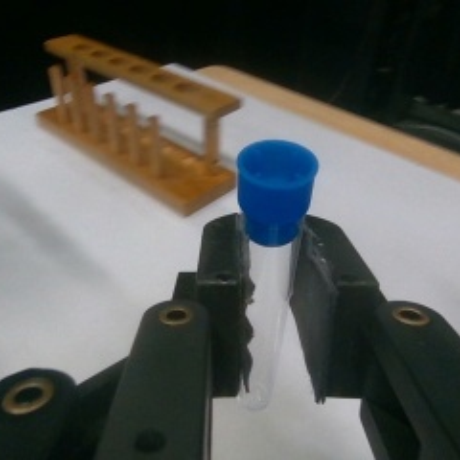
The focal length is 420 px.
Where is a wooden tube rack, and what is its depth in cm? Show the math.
Position in the image: (181, 175)
Edge pixels: (116, 169), (159, 68)
Span in pixels = sqrt((159 - 116)^2 + (169 - 68)^2) = 110 px
Physical span ≈ 9.7 cm
Distance = focal length * physical span / span in pixels = 420 * 9.7 / 110 = 37.0 cm
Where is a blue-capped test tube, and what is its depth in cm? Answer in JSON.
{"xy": [276, 165], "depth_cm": 7.4}
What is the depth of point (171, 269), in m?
0.30
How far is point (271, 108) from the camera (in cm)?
52.7
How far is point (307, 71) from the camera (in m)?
1.53
